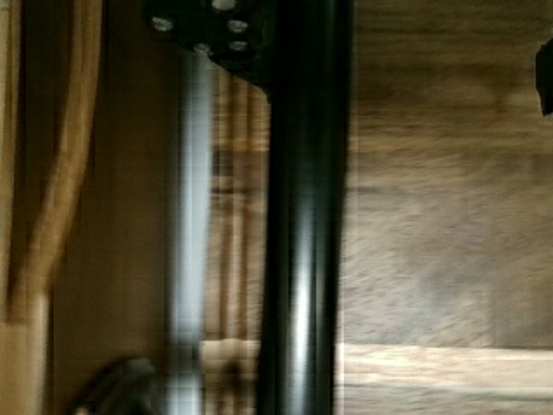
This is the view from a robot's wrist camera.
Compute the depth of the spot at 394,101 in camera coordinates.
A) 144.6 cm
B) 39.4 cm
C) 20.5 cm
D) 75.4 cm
C
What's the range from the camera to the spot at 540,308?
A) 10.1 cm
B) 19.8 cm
B
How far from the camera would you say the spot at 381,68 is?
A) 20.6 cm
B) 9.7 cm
A
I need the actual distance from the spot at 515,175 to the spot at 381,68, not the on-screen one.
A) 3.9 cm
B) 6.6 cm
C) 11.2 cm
B
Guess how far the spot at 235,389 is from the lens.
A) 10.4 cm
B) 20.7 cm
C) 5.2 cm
B
